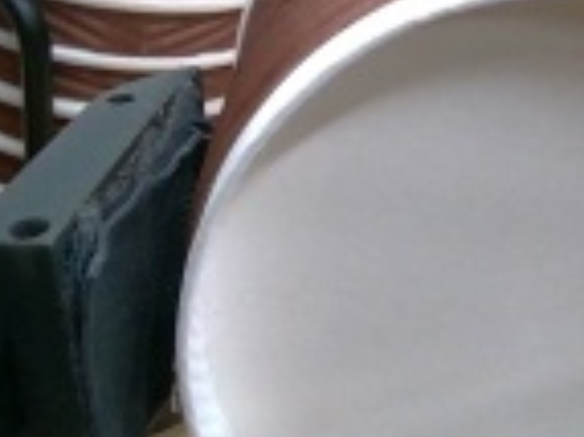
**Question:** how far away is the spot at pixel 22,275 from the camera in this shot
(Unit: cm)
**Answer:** 7.5

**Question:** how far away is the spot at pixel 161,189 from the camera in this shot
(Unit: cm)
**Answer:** 9.1

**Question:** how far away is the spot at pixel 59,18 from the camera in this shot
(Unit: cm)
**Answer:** 20.4

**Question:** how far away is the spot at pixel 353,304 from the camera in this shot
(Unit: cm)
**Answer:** 8.1

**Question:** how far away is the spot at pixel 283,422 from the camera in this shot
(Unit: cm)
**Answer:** 8.6

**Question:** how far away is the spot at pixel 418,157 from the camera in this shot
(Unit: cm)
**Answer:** 7.6

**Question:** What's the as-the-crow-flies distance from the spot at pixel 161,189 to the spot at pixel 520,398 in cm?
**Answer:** 4.0

